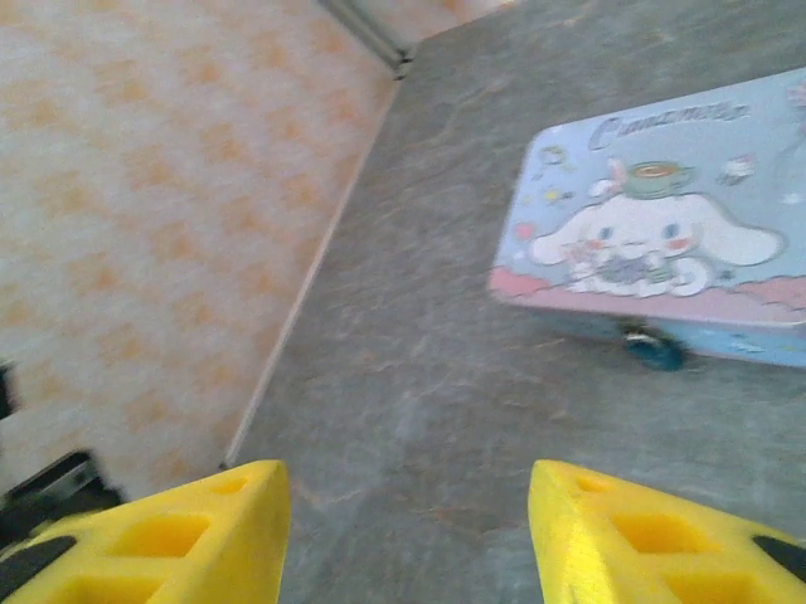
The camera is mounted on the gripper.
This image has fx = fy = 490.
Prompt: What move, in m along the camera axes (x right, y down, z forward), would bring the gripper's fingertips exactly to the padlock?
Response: (0.140, -0.005, 0.184)

